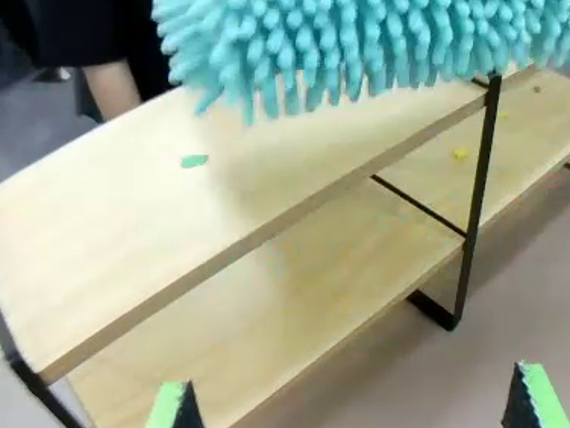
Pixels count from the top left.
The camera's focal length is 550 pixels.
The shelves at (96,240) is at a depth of 345mm.
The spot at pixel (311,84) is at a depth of 280mm.
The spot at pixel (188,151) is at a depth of 402mm.
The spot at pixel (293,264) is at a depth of 550mm.
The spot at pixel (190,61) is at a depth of 280mm.
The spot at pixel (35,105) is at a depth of 2931mm.
